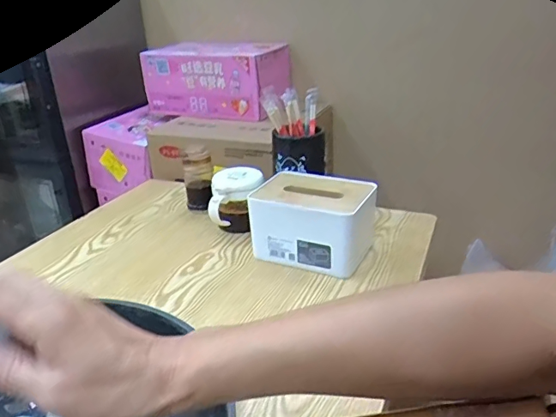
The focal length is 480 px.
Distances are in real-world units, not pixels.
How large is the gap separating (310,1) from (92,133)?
1.833ft

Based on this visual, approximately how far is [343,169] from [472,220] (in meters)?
0.33

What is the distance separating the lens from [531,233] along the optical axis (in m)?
1.06

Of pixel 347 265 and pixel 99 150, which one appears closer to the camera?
pixel 347 265

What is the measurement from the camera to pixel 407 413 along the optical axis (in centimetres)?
29.7

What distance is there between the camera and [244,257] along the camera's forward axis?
709mm

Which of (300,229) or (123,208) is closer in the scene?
(300,229)

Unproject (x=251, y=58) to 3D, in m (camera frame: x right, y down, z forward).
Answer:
(-0.054, -0.307, 0.992)

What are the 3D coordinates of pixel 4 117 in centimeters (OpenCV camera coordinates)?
(-78.4, -26.0, 138.7)

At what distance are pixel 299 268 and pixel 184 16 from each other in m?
0.88

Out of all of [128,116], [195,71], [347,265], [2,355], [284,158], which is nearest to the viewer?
[2,355]

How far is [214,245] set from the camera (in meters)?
0.74

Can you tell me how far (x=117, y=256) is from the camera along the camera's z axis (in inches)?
28.66

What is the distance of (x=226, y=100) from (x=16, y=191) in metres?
0.80

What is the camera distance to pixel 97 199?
1165mm

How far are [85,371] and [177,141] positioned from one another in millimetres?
786

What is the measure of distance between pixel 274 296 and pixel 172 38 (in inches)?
37.83

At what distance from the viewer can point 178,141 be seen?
3.298ft

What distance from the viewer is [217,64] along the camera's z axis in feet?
3.38

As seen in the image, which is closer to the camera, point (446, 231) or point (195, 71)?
point (195, 71)

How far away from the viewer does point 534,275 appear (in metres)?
0.28

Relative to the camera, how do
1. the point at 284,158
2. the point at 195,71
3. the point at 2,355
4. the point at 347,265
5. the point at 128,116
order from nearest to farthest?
the point at 2,355 < the point at 347,265 < the point at 284,158 < the point at 195,71 < the point at 128,116

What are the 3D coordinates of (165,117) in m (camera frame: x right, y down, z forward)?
(-0.269, -0.218, 1.154)
